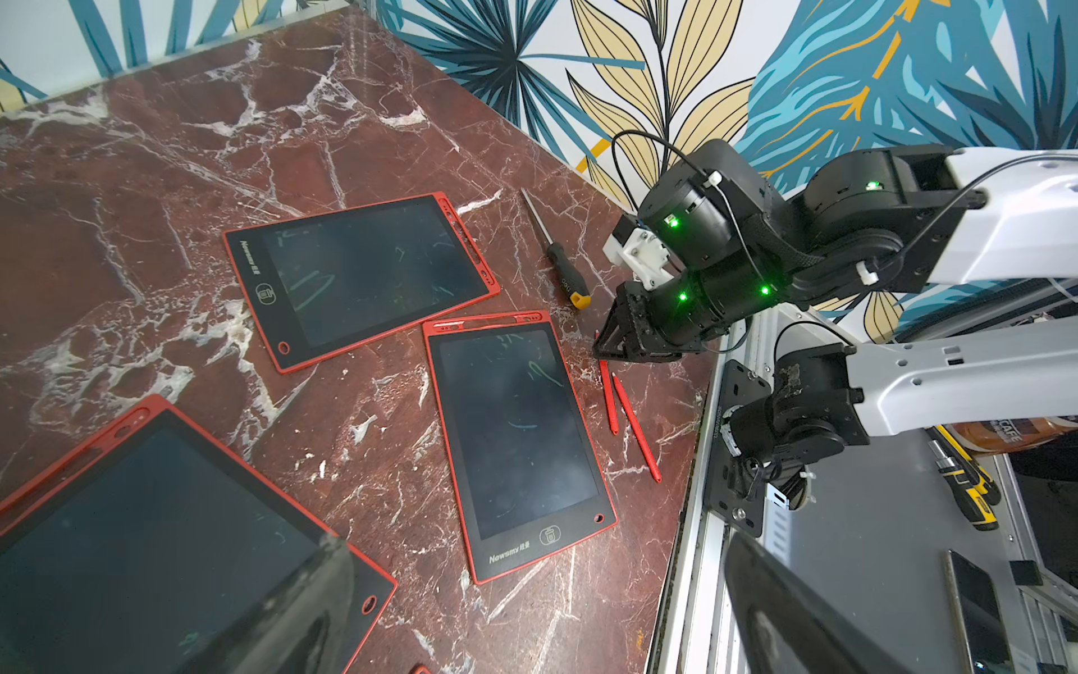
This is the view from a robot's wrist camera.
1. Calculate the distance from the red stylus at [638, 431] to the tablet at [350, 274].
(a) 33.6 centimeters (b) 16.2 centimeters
(a)
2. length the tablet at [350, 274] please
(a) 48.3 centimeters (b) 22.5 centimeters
(b)
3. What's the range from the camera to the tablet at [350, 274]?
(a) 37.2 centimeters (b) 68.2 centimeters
(a)
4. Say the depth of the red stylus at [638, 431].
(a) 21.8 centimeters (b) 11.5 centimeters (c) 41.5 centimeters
(c)
